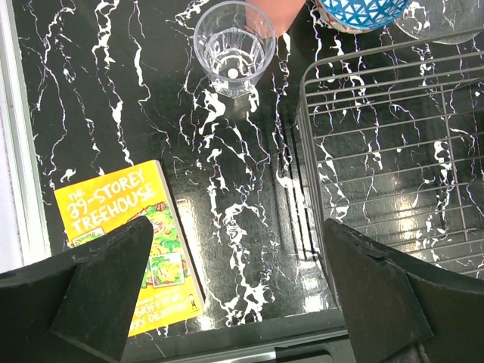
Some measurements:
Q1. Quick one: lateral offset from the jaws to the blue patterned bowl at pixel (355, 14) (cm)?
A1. right: 13.3

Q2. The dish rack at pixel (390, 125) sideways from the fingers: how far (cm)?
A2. right: 20.0

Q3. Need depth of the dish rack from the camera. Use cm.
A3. 39.6

